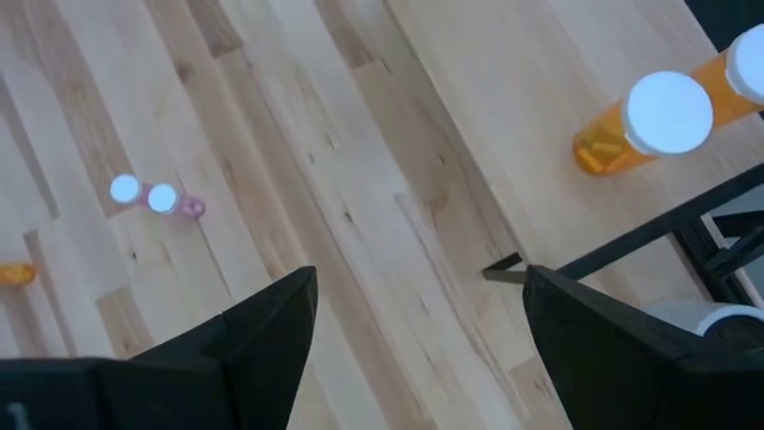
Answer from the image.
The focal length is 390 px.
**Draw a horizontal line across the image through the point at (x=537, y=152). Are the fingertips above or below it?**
below

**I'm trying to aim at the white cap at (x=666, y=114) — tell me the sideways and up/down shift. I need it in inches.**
right by 5.4 inches, up by 1.4 inches

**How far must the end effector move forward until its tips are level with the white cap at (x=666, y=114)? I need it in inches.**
approx. 4.4 inches

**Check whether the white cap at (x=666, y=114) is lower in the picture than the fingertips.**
no

